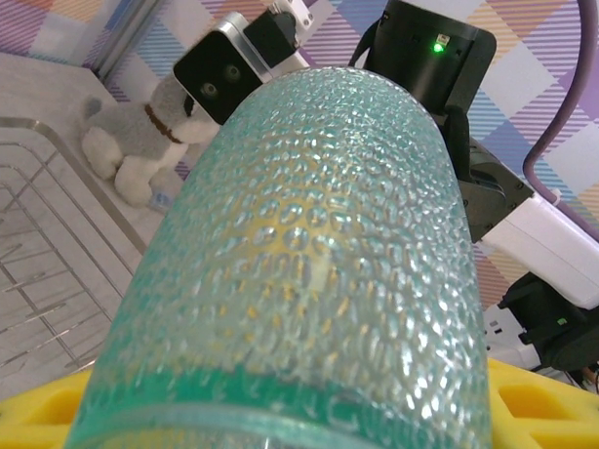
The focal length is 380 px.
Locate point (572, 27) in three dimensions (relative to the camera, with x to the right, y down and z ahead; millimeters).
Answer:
(426, -307, 603)

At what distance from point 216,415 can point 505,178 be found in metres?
0.273

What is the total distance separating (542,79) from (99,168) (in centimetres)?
72.6

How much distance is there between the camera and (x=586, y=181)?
64.9 centimetres

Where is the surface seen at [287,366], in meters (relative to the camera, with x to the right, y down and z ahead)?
(-0.002, 0.019, 0.052)

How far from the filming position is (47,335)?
384 mm

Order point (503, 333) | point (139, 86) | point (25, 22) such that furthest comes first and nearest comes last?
point (139, 86) → point (25, 22) → point (503, 333)

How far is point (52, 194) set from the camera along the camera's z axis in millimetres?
502

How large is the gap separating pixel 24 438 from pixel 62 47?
865 mm

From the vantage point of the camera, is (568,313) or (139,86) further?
(139,86)

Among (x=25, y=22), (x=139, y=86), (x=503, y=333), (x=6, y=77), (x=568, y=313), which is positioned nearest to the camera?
(x=568, y=313)

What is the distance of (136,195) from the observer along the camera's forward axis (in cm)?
59.5

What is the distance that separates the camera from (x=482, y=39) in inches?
8.81

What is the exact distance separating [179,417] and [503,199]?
0.267 m

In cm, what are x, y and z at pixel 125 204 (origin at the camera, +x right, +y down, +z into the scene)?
(-27.4, -3.2, 59.6)

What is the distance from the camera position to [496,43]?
0.750 ft

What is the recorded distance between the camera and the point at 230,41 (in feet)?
0.600

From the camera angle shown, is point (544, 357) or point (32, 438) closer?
point (32, 438)

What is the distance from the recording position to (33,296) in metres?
0.399

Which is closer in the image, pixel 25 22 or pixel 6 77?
pixel 6 77

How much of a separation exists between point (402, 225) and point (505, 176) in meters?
0.237

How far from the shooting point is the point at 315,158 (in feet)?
0.242

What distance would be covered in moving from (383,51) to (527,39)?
1.773 feet
